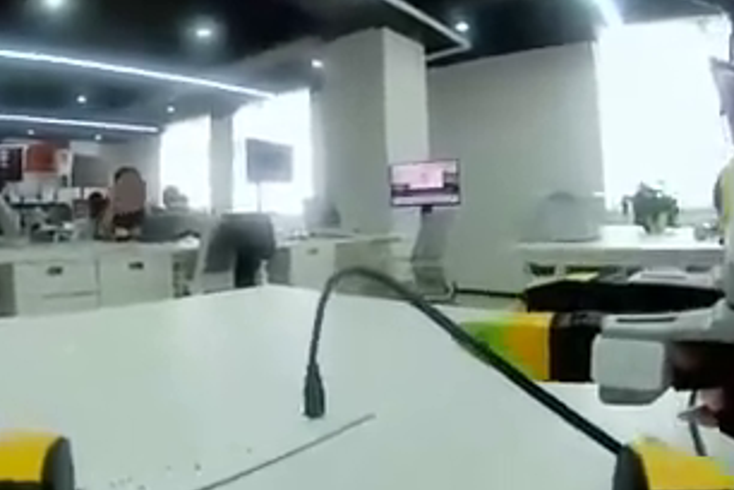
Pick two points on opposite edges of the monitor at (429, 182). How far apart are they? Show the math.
Real size: about 59.4 cm
Edges: (389, 182), (459, 182)
Size in pixels = 459 - 389 = 70 px
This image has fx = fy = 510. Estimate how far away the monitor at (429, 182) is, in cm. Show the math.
Distance from the camera = focal length * real size / size in pixels = 510 * 59.4 / 70 = 432.8 cm
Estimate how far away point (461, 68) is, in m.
5.361
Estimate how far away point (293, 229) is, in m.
3.887
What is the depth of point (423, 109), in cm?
477.9
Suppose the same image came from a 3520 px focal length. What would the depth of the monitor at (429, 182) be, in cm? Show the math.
Distance from the camera = focal length * real size / size in pixels = 3520 * 59.4 / 70 = 2987.0 cm
